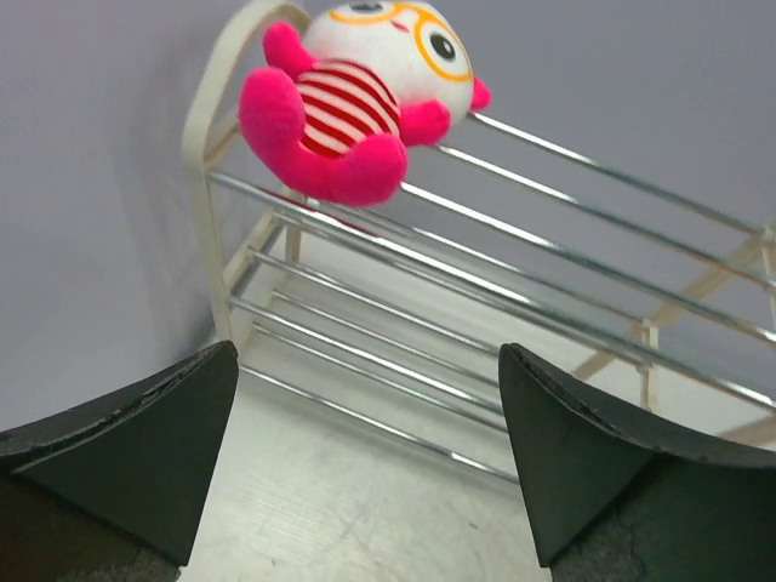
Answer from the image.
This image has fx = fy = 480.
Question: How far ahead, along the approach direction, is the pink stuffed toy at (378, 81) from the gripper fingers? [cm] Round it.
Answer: 22 centimeters.

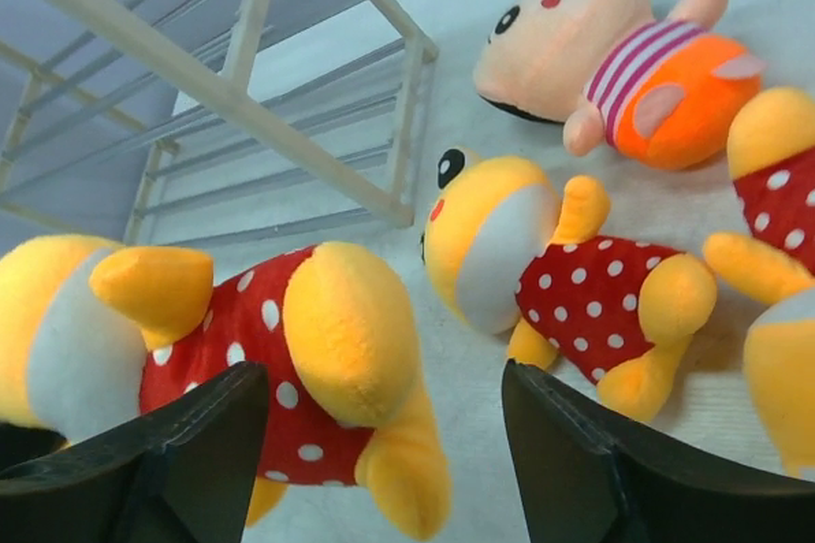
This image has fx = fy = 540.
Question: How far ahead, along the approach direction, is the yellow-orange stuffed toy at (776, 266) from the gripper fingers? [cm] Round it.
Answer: 8 centimeters.

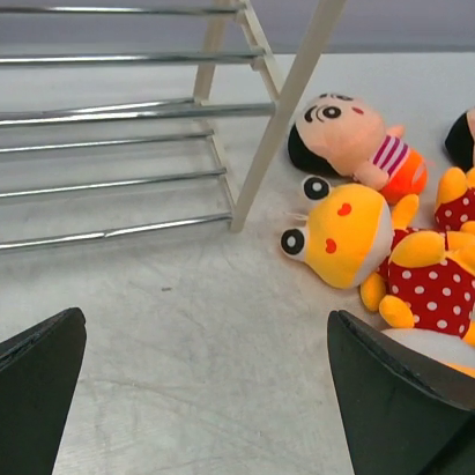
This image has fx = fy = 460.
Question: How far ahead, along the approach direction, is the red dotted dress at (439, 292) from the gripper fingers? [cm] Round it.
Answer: 17 centimeters.

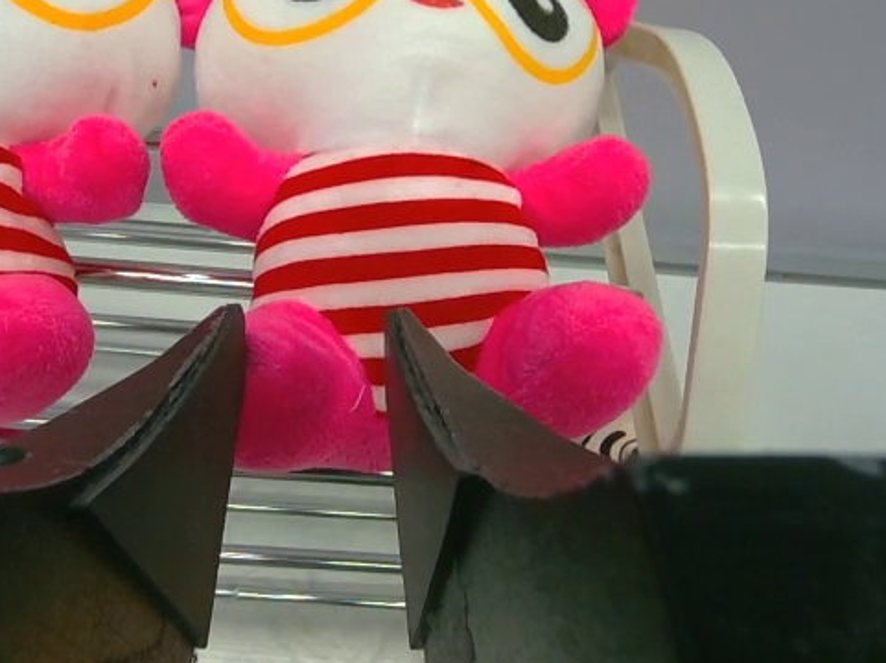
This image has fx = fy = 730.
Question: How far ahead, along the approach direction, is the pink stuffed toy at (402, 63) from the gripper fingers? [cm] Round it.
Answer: 6 centimeters.

